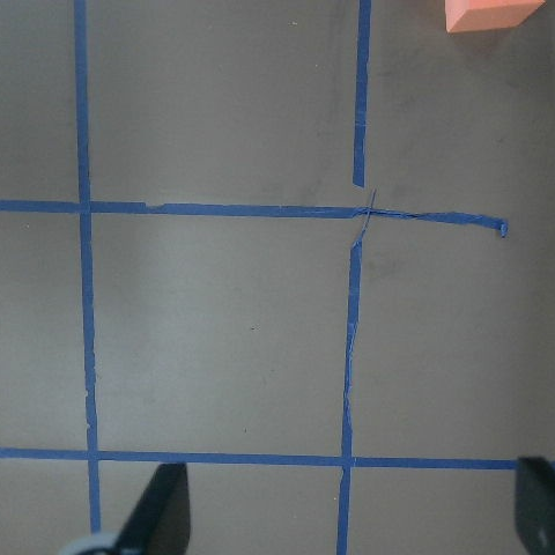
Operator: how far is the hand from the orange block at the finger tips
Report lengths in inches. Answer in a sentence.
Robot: That's about 15.6 in.
